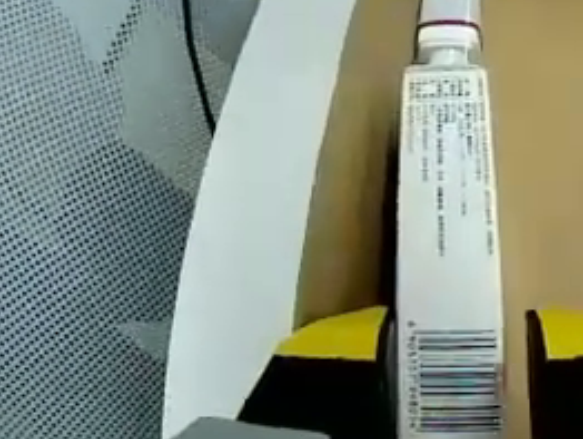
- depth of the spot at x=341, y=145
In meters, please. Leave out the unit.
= 0.127
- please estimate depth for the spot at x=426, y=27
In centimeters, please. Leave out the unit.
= 18.5
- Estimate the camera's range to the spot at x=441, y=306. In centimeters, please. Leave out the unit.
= 11.6
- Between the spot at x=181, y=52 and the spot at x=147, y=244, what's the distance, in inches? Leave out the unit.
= 4.4
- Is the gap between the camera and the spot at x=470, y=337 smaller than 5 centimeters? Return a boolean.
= false
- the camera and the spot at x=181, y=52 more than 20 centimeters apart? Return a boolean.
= true
